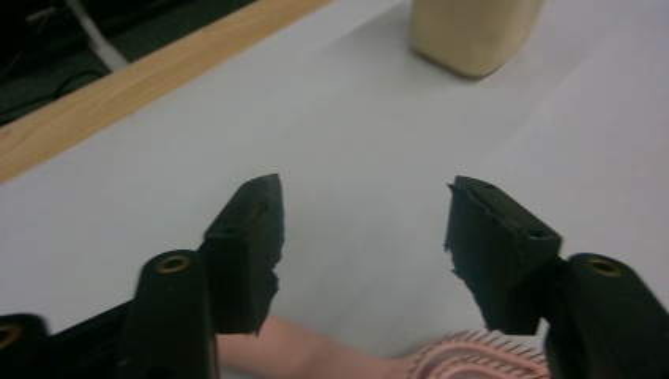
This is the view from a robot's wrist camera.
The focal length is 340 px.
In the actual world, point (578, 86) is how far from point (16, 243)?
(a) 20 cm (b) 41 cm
(b) 41 cm
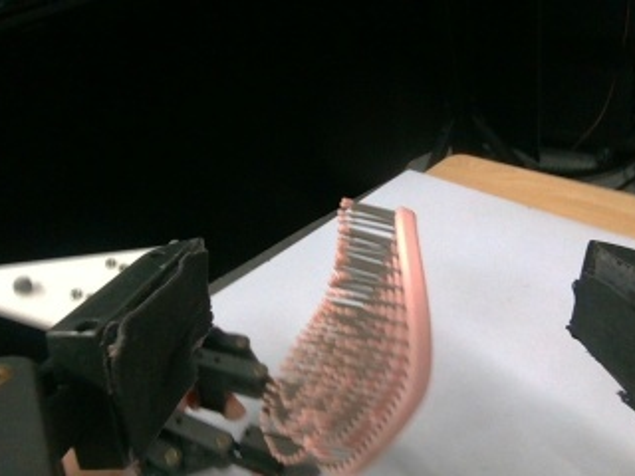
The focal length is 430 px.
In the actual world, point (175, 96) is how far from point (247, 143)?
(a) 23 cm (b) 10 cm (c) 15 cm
(a) 23 cm
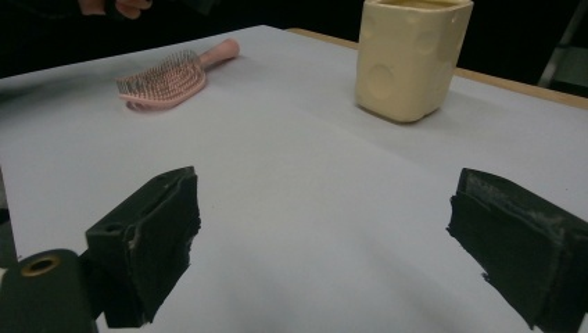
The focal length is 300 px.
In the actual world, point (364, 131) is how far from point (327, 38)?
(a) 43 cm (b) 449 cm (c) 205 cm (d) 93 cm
(a) 43 cm
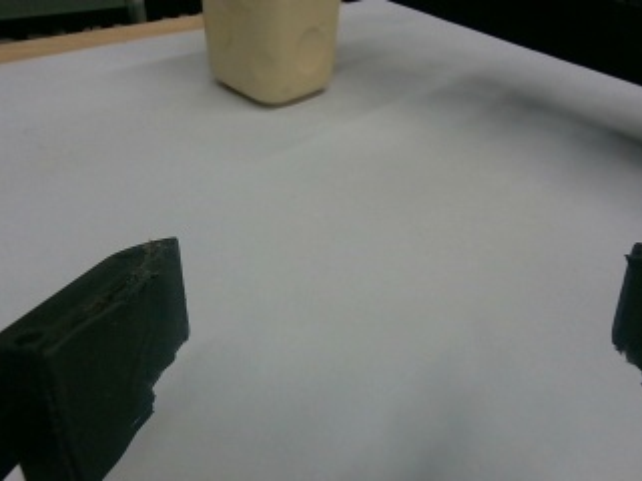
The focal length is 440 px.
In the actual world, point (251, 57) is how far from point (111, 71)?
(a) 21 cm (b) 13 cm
(b) 13 cm
